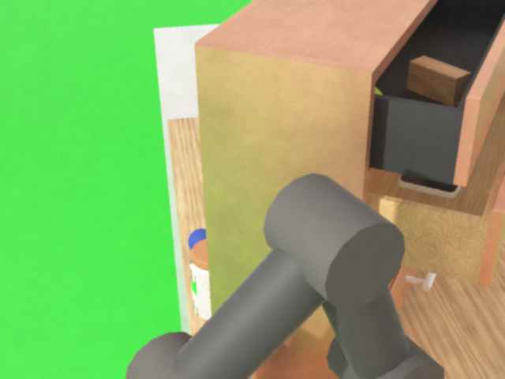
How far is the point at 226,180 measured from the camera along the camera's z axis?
78.0 centimetres

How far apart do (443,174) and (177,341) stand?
0.970 ft

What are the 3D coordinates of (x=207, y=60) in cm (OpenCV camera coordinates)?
(-4.3, -12.6, 71.4)

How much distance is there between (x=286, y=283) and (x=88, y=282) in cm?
169.0

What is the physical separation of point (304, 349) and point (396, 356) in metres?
0.19

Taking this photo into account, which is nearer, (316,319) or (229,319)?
(229,319)

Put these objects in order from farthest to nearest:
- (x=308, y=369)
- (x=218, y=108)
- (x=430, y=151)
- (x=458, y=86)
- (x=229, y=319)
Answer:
(x=308, y=369)
(x=458, y=86)
(x=218, y=108)
(x=430, y=151)
(x=229, y=319)

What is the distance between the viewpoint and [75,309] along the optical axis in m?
2.09

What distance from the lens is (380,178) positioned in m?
0.91

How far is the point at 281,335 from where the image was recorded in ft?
2.03

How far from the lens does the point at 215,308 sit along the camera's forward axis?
35.01 inches

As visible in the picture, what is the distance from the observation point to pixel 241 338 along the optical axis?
2.023ft

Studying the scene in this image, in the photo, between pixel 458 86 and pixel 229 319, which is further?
pixel 458 86

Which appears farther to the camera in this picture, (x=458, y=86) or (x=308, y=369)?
(x=308, y=369)

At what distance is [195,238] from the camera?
3.767 ft

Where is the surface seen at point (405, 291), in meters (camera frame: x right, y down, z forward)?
(0.218, 0.145, 1.043)

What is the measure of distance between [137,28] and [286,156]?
3460 mm

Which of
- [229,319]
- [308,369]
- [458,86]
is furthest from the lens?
[308,369]

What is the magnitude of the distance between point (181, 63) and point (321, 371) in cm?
83.8

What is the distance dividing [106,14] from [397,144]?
12.421 ft

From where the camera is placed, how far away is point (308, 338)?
0.85 meters

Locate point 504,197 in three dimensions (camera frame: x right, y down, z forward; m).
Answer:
(0.243, 0.007, 0.707)

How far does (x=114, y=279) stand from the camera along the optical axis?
2199 millimetres
